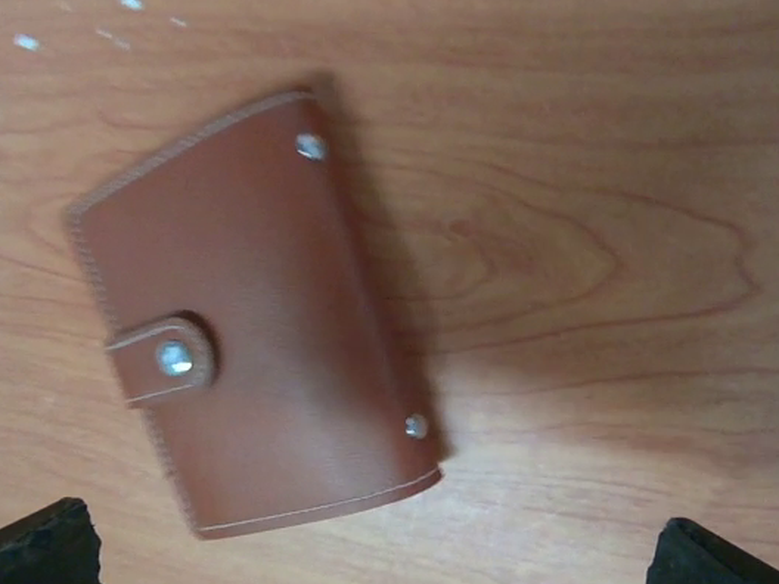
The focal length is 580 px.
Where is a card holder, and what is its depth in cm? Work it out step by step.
Position in the image: (261, 311)
Edges: (184, 137), (317, 519)
Apparent size = sqrt((317 - 184)**2 + (519 - 137)**2) = 404 px
Physical size ~ 10.2 cm
Distance = focal length * physical size / apparent size = 580 * 10.2 / 404 = 14.6 cm
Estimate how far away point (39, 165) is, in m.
0.18
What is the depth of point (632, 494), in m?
0.14
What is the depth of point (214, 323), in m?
0.15
